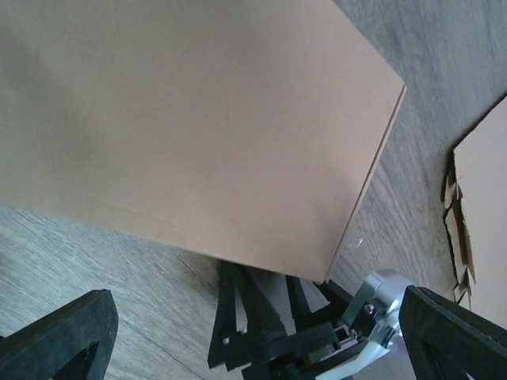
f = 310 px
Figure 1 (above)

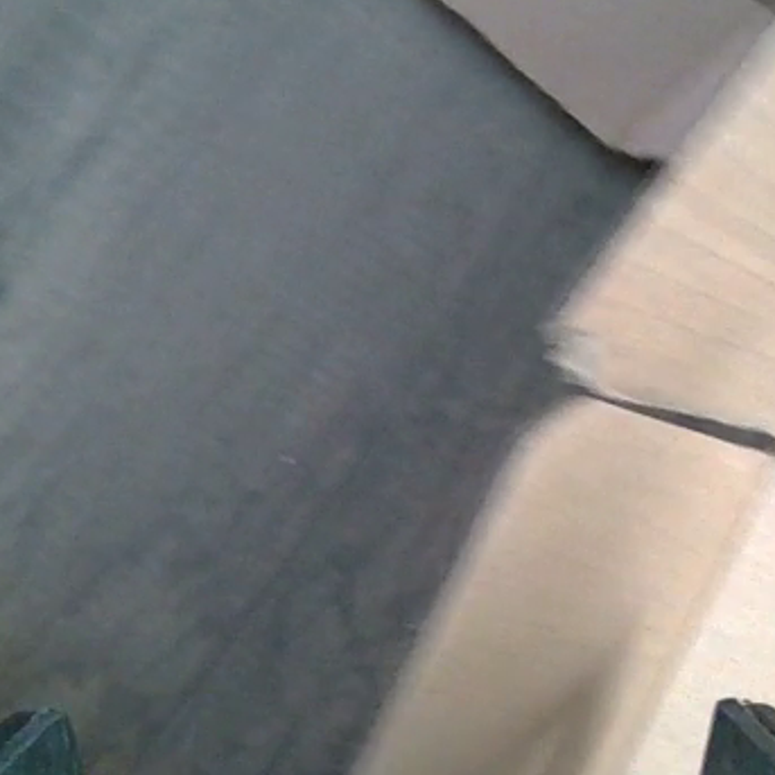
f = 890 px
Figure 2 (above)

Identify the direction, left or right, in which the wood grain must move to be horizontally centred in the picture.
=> right
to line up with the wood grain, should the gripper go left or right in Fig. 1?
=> right
